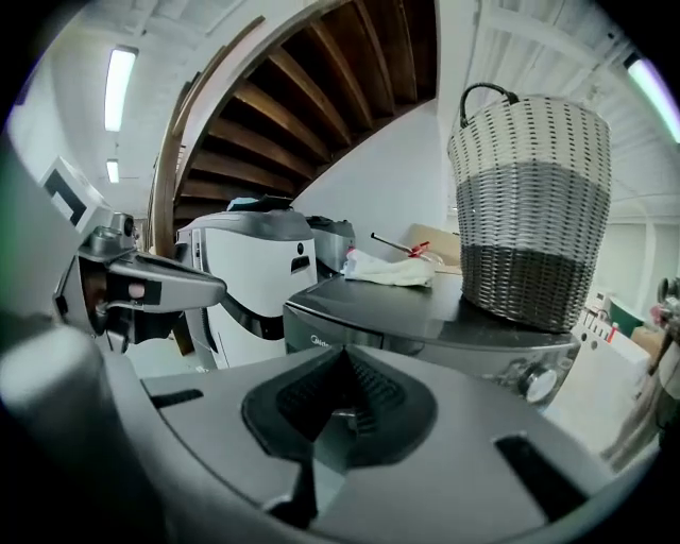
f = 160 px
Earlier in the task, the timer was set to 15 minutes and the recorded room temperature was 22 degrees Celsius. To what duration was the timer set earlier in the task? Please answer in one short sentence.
The timer was set to 15 minutes.
What's the 3D distance the spot at x=425, y=311 to point x=464, y=291, in centimeters?
15.9
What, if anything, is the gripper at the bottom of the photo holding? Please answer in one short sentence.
The gripper is not holding anything.
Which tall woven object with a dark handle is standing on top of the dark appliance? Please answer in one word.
Basket
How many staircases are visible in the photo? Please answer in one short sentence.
There is one staircase visible.
